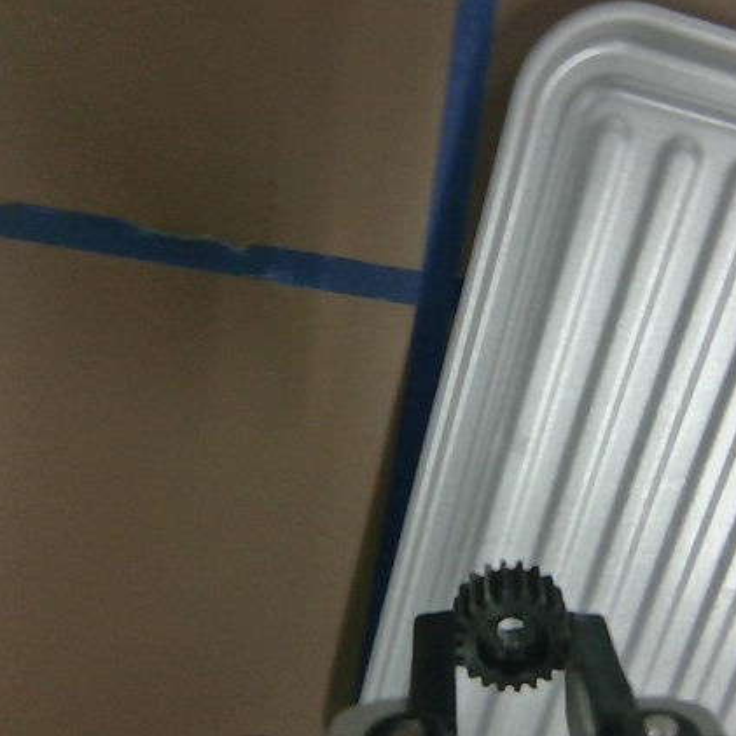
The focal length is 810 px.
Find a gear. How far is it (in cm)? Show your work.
Pixel: (513, 626)
Opposite edges: (458, 626), (569, 626)
Size in pixels = 569 - 458 = 111 px
Real size ≈ 2.1 cm
Depth = focal length · real size / size in pixels = 810 · 2.1 / 111 = 15.3 cm
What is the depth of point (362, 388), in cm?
23.5
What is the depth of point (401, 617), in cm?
25.4
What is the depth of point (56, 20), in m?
0.198
